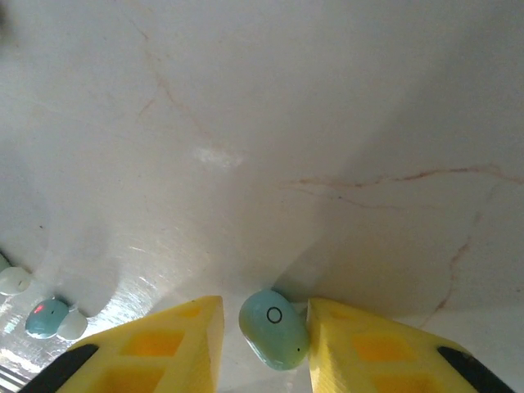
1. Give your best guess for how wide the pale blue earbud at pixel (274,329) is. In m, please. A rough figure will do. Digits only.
0.02
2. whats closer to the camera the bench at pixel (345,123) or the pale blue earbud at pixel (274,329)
bench
